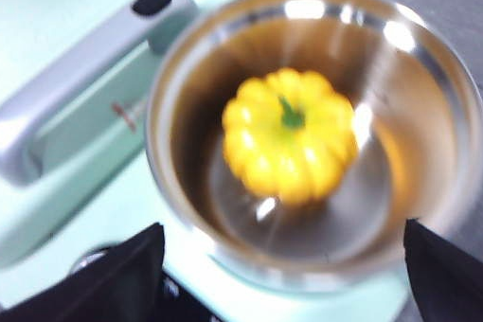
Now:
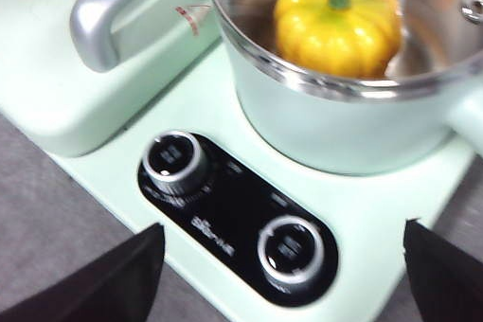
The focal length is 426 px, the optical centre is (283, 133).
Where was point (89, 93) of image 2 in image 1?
[7, 213]
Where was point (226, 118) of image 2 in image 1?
[166, 226]
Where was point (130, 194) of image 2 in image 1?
hidden
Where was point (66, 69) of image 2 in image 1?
out of view
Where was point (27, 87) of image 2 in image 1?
out of view
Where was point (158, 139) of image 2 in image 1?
[86, 268]
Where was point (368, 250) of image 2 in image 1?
out of view
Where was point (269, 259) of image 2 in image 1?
out of view
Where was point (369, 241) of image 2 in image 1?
out of view
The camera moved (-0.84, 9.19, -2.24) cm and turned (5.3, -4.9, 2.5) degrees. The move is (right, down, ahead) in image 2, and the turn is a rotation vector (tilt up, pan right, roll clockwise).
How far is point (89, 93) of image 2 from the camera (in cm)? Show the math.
Same point in image 1: (7, 213)
Lens distortion: small
Corrected for the turn = (7, 213) rotated by (-5.3, 4.9, -2.5) degrees = (55, 261)
Disparity in y = 261 − 93 = 168 px
Pixels from centre = 261 − 133 = 128 px
Depth = (focal length × move down − pixels from centre × move ahead) ÷ disparity = (426 × 9.19 − 128 × (-2.24)) ÷ 168 = (3914.94 − (-286.72)) ÷ 168 = 4201.66 ÷ 168 = 25.0 cm
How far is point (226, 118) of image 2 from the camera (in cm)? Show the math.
Same point in image 1: (166, 226)
Lens distortion: small
Corrected for the turn = (166, 226) rotated by (-5.3, 4.9, -2.5) degrees = (207, 270)
Disparity in y = 270 − 118 = 152 px
Pixels from centre = 270 − 133 = 137 px
Depth = (focal length × move down − pixels from centre × move ahead) ÷ disparity = (426 × 9.19 − 137 × (-2.24)) ÷ 152 = (3914.94 − (-306.88)) ÷ 152 = 4221.82 ÷ 152 = 27.8 cm
